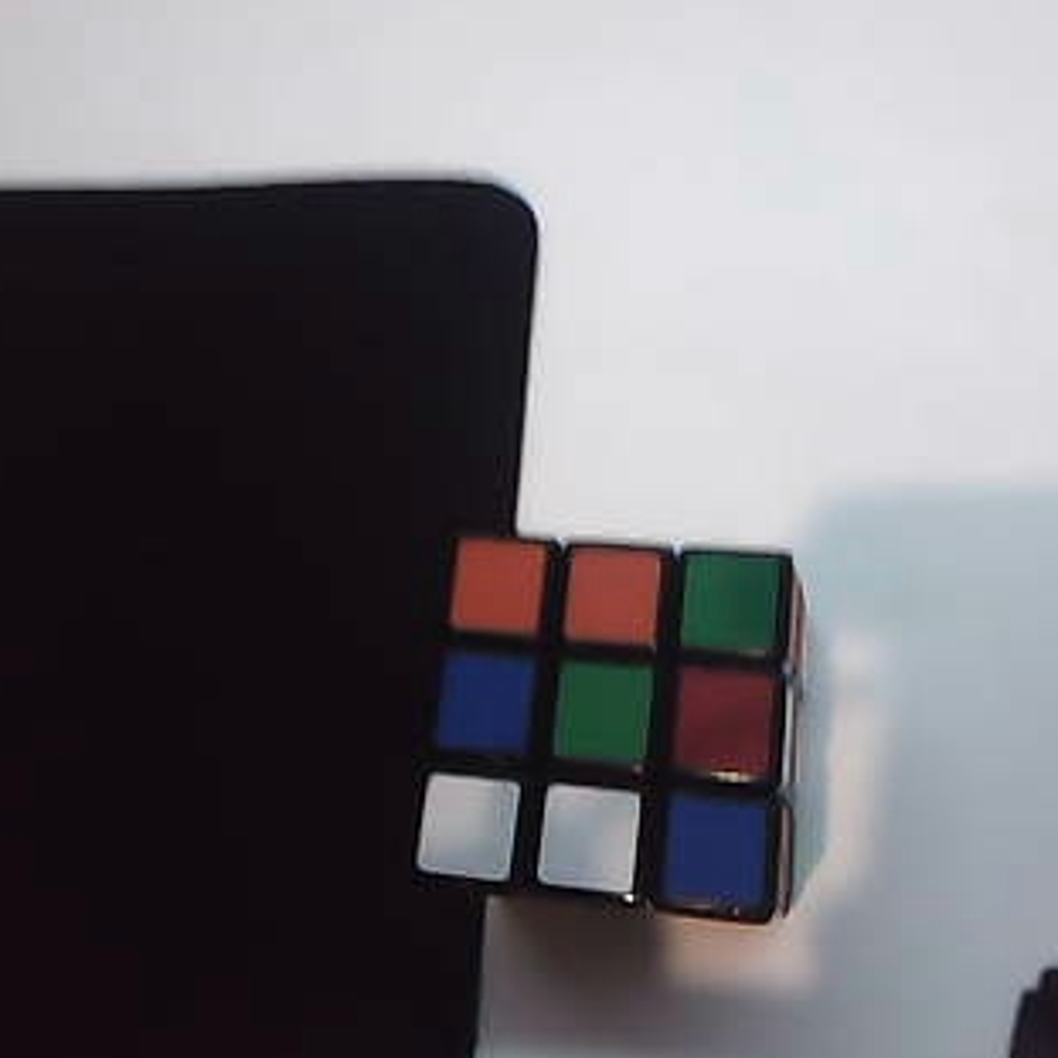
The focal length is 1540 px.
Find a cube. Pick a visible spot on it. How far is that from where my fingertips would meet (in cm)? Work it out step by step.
Where the fingertips would meet: pixel (450, 1026), depth: about 9.6 cm
Cube: pixel (610, 760), depth: about 24.3 cm
Forward = object depth - fingertip depth = 24.3 - 9.6 = 14.7 cm
Right of the fingertips: about 1.1 cm
Down from the fingertips: about 1.6 cm
Distance = sqrt(forward^2 + right^2 + down^2) = sqrt(14.7^2 + 1.1^2 + 1.6^2) = 14.8 cm
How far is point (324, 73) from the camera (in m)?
0.360
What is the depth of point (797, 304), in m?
0.323
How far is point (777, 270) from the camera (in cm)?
32.6
